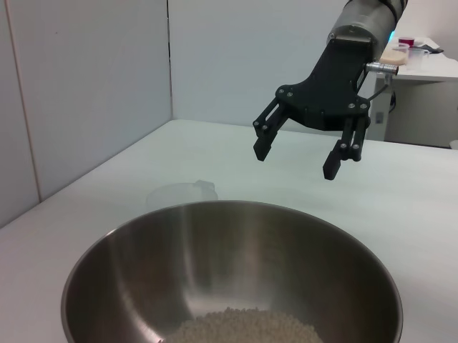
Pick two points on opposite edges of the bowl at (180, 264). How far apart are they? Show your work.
Physical span: about 21.6 cm
Edge pixels: (71, 272), (387, 272)
Span in the image = 387 - 71 = 316 px
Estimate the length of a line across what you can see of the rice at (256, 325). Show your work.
Physical span: about 10.7 cm
Edge pixels: (181, 325), (310, 325)
Span in the image = 310 - 181 = 129 px
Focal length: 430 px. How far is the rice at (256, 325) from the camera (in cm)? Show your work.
Depth = focal length * physical span / span in the image = 430 * 10.7 / 129 = 35.7 cm
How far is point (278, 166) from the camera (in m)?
0.69
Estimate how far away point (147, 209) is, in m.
0.56
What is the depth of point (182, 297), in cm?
38.4
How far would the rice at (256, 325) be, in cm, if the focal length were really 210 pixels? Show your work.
Depth = focal length * physical span / span in the image = 210 * 10.7 / 129 = 17.4 cm
